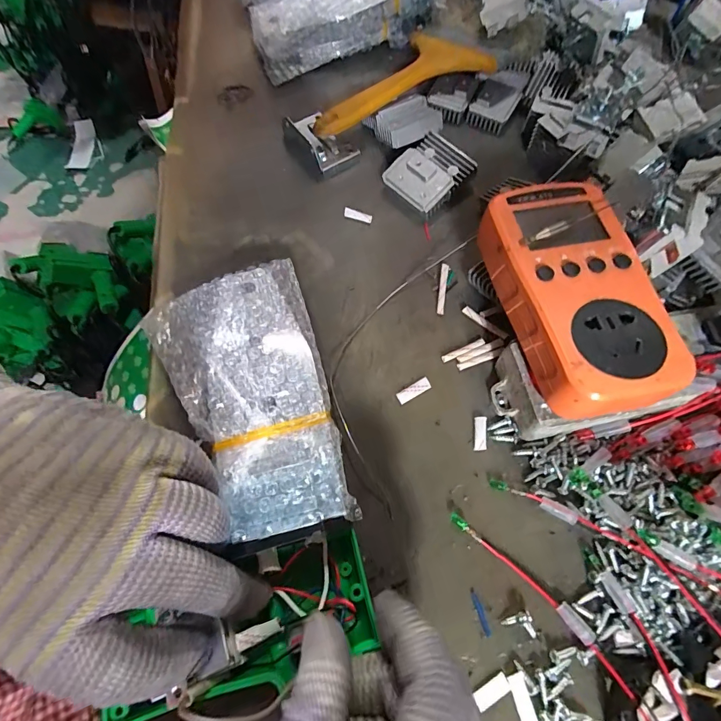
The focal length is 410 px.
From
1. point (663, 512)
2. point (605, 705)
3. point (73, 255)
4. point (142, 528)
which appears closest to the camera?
point (142, 528)

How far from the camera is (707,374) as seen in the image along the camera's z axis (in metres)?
0.21

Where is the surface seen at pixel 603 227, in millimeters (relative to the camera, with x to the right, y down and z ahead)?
(128, -70, 214)

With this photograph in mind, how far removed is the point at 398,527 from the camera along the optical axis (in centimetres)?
22.0

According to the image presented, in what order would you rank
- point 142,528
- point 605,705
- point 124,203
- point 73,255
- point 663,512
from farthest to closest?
1. point 124,203
2. point 73,255
3. point 663,512
4. point 605,705
5. point 142,528

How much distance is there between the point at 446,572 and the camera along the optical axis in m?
0.21

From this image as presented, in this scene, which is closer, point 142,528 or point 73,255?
point 142,528

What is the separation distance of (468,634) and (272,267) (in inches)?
9.00

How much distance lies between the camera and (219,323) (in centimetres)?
23.0

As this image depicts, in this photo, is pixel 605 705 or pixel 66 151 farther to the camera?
pixel 66 151

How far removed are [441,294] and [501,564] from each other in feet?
0.54

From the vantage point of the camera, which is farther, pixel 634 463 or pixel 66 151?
pixel 66 151

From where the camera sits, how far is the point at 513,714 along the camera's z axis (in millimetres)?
188

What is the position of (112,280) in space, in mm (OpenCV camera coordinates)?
(-506, -164, 831)

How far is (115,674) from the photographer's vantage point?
5.08 inches

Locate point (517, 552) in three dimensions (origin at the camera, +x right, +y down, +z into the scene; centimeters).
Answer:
(8.4, 10.3, 21.8)

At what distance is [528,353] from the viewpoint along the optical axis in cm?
21.3

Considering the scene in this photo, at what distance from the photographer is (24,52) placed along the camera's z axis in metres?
1.32

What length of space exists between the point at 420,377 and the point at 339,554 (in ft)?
0.36

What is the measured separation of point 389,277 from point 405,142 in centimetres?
11.7

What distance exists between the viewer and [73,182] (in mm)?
1234

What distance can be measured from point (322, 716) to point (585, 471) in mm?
171

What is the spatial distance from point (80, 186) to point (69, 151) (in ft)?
0.65
